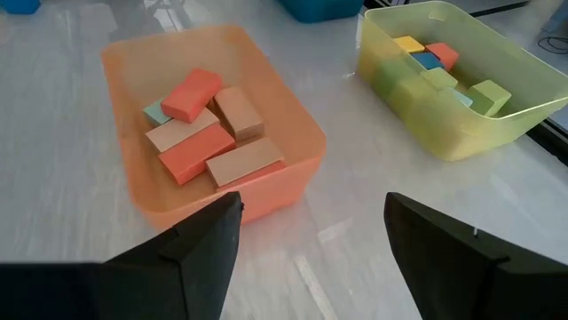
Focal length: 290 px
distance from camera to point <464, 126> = 24.1 centimeters.
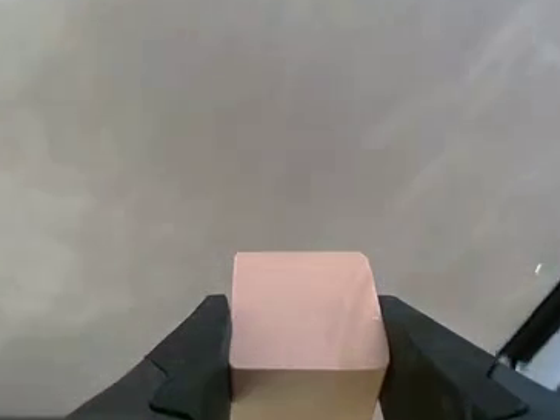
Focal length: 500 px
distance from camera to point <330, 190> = 16.2 centimeters.
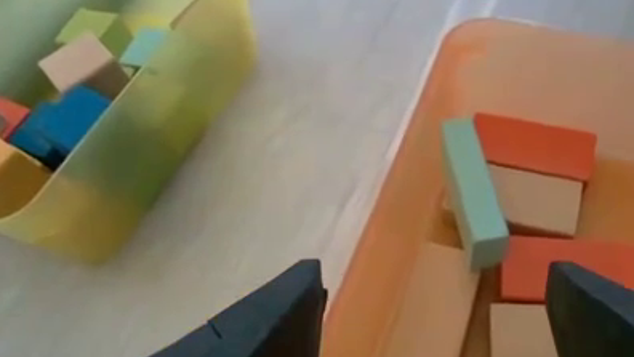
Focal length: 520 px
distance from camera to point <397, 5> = 33.7 centimeters.
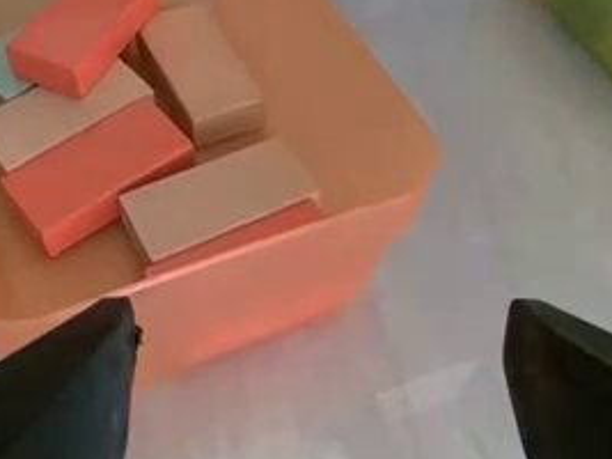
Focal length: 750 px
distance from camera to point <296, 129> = 26.4 centimeters.
